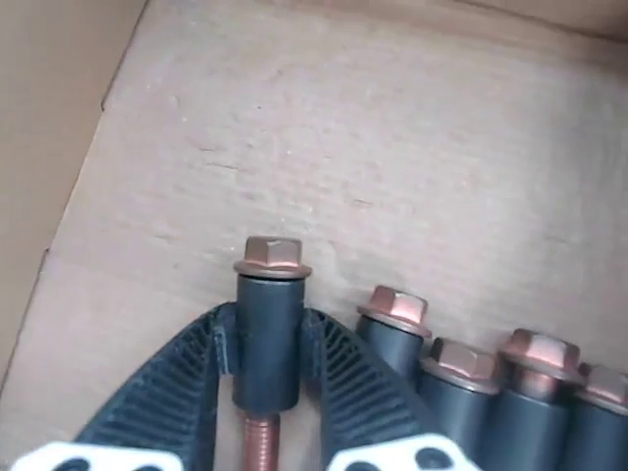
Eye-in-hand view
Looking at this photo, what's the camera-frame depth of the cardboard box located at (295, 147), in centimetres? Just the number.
15.0
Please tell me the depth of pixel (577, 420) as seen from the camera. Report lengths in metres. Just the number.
0.111
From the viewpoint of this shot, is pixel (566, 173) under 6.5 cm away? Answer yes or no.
No.
